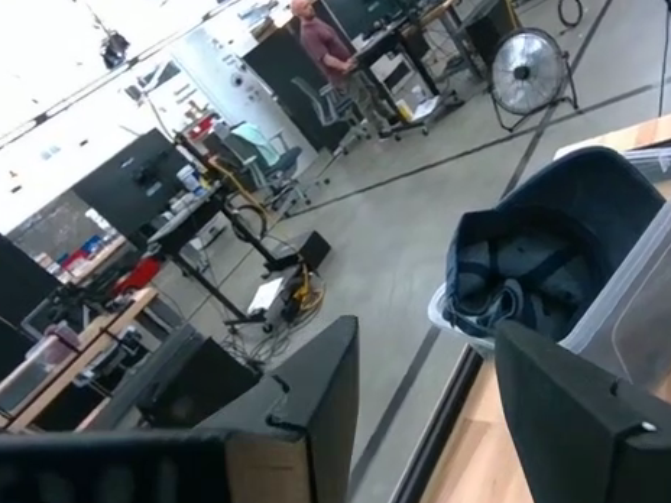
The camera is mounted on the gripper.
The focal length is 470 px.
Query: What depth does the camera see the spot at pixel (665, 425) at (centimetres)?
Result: 6
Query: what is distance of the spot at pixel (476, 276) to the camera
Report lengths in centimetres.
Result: 47
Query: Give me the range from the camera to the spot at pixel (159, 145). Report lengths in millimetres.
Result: 3455
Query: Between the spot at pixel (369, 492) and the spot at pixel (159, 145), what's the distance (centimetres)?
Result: 274
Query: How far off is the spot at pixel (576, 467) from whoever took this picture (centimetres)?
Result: 7
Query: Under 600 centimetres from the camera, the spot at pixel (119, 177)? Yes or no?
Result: yes
